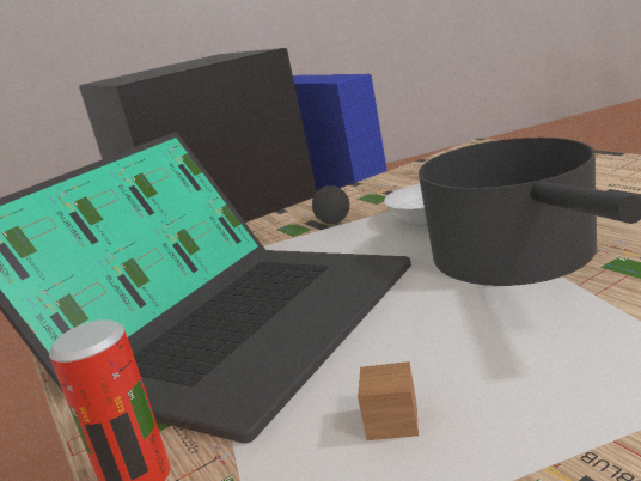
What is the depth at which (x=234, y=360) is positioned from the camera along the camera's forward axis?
62.4 cm

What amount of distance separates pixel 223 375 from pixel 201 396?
3.4 cm

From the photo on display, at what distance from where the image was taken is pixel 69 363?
1.423 ft

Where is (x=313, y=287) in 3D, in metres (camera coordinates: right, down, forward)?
(-0.008, 0.056, 0.746)

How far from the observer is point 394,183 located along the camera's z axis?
1.12 m

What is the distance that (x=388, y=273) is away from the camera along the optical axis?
743 mm

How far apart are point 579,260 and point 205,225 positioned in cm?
47.4

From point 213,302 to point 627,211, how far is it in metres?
0.48

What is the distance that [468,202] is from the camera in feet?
2.17

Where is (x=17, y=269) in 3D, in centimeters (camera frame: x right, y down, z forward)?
(-31.6, 3.0, 65.8)

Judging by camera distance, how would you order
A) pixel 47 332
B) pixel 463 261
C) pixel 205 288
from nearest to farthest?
pixel 47 332 → pixel 463 261 → pixel 205 288

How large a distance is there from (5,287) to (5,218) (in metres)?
0.08

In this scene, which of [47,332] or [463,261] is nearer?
[47,332]

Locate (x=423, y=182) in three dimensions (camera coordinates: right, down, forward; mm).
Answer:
(119, -67, 713)

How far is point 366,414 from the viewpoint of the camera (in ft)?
1.58

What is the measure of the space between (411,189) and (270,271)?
280mm

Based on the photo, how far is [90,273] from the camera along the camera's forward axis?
0.71m

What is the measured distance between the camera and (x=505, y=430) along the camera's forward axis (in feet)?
1.55

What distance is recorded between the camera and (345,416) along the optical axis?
1.724ft

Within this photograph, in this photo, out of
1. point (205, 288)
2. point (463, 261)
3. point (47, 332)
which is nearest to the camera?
point (47, 332)

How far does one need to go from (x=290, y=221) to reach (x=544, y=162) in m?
0.42
